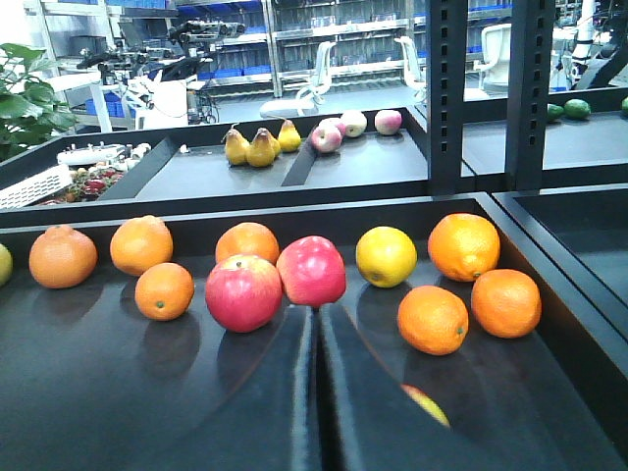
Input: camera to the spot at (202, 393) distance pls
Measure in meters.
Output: Its depth is about 0.526 m.
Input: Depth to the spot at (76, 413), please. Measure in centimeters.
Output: It's about 51.4 cm away.
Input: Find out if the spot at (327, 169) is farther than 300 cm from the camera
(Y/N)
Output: N.
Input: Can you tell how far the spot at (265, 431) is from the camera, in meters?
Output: About 0.067 m from the camera.
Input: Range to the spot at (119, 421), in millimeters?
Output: Roughly 499 mm.
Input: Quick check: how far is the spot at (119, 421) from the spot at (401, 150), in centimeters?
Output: About 103.5 cm.
